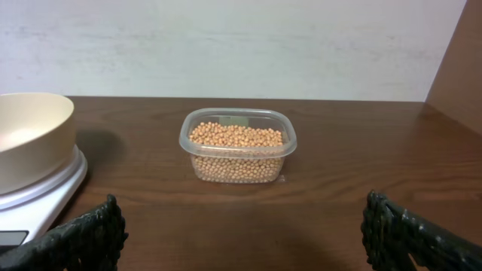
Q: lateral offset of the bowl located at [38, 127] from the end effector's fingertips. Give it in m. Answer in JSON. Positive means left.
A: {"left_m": 0.292}
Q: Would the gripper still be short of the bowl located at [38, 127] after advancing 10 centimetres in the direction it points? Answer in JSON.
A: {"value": true}
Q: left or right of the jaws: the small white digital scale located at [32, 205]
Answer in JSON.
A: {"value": "left"}
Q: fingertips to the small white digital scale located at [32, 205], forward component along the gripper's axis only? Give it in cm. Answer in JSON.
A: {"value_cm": 14.3}
